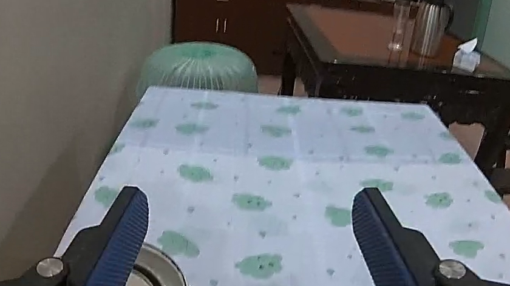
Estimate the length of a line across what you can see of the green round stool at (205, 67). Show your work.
Real size ≈ 51.2 cm
Endpoints: (142, 70), (254, 66)
Size in pixels = √((254 - 142)² + (70 - 66)²) = 112 px
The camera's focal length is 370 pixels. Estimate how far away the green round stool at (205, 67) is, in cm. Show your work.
Distance = focal length · real size / size in pixels = 370 · 51.2 / 112 = 169.1 cm
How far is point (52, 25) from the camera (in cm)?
92.6
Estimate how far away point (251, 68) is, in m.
1.72
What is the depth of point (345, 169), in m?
0.72
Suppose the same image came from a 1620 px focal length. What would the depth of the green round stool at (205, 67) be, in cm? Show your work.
Distance = focal length · real size / size in pixels = 1620 · 51.2 / 112 = 740.6 cm
